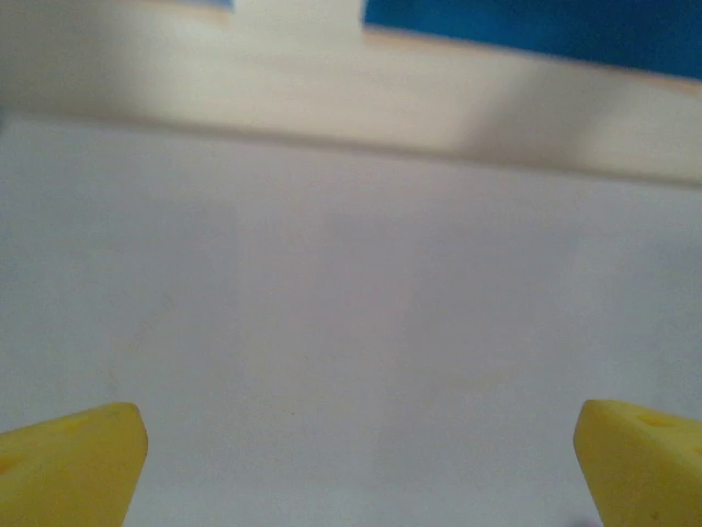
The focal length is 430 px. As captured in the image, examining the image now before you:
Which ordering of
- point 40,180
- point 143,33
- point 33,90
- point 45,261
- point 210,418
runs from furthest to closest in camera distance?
point 33,90 > point 143,33 > point 40,180 > point 45,261 > point 210,418

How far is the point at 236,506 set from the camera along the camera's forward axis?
0.25m

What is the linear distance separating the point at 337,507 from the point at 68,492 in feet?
0.70

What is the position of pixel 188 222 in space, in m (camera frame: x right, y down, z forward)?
(-0.146, -0.036, 0.385)

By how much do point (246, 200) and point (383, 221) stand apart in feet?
0.44

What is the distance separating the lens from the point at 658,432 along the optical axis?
0.07 meters

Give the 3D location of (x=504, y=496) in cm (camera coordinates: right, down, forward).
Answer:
(9.8, 15.0, 27.4)

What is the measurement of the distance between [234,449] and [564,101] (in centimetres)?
50.2

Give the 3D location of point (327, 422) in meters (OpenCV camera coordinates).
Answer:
(-0.016, 0.106, 0.287)

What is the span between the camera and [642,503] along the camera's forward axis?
7.4cm

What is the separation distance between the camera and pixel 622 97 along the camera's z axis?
1.645 ft

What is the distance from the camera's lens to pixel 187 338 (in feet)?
1.02

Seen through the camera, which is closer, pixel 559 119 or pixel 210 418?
pixel 210 418

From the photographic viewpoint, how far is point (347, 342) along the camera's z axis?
331mm

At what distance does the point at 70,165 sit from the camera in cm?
40.8

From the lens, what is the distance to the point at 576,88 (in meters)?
0.49

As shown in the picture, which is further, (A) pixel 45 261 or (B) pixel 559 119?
(B) pixel 559 119

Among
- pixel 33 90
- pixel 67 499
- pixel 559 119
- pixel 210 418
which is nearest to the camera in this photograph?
pixel 67 499

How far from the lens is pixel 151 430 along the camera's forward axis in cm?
26.5

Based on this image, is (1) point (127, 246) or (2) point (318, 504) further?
(1) point (127, 246)

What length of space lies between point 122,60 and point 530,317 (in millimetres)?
471

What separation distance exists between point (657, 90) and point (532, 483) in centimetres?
47.2

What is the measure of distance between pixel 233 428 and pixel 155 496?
2.16 inches
